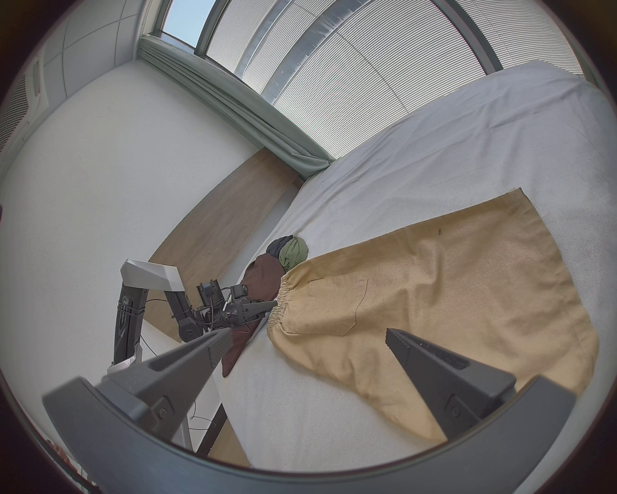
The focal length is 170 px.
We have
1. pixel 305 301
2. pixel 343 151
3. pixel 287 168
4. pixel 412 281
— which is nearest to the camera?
pixel 412 281

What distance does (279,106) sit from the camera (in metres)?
1.04

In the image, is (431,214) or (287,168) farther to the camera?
(287,168)

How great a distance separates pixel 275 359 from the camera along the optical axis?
31.0cm

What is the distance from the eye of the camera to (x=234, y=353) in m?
0.42

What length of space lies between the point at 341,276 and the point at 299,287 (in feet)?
0.34

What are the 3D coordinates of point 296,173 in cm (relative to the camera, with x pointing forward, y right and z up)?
(139.0, -10.1, 65.1)

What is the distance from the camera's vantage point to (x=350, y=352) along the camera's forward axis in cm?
19.3

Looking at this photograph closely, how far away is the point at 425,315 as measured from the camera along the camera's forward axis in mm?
155

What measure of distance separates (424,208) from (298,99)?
1248 millimetres

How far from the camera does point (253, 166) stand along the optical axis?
1.18m

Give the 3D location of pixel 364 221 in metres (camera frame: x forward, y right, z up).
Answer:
(0.390, 0.138, 0.062)

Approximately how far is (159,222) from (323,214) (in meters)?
0.94

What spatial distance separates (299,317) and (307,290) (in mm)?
70

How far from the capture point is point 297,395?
0.21 metres

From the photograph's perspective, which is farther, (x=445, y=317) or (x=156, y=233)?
(x=156, y=233)

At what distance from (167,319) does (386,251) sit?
1037 mm

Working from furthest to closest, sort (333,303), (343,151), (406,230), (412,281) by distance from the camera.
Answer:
1. (343,151)
2. (333,303)
3. (406,230)
4. (412,281)

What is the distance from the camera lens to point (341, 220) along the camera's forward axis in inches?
19.14

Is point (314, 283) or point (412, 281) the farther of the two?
point (314, 283)

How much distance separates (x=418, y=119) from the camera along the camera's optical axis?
0.55 metres

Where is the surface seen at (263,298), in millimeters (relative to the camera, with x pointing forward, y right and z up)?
(475, -132, -151)

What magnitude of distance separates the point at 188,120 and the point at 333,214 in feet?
4.65
